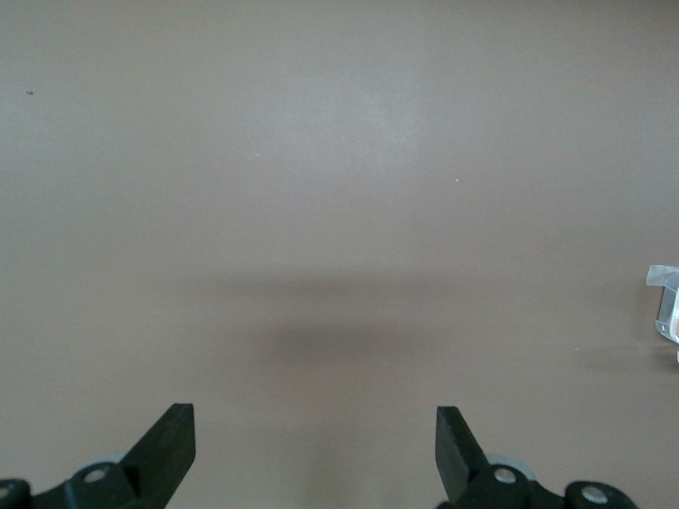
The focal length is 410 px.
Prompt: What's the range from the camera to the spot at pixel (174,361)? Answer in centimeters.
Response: about 61.2 cm

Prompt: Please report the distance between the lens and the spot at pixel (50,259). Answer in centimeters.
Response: about 58.9 cm

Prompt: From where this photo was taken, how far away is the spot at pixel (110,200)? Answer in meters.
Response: about 0.575 m

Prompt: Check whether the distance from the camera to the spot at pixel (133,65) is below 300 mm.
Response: no

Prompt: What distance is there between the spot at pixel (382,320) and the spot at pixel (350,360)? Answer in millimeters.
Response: about 76 mm

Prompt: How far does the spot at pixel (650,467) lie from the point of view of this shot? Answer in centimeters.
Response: about 63.3 cm

